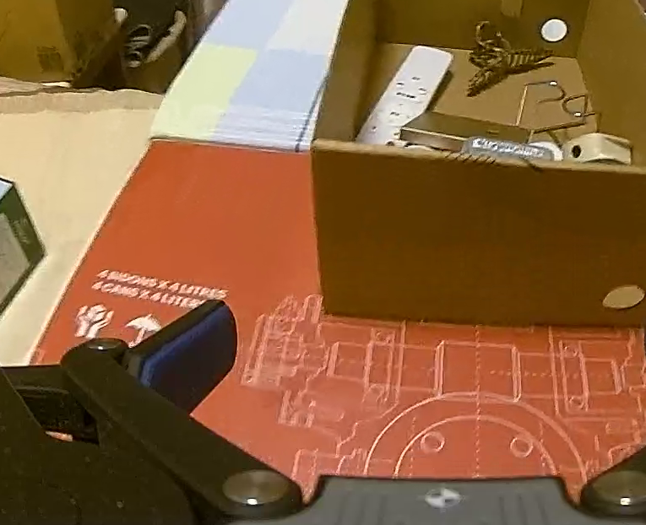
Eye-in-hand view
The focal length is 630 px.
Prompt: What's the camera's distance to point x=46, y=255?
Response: about 799 millimetres

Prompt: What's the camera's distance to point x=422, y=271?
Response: about 343 millimetres

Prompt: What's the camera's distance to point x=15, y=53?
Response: about 1118 millimetres

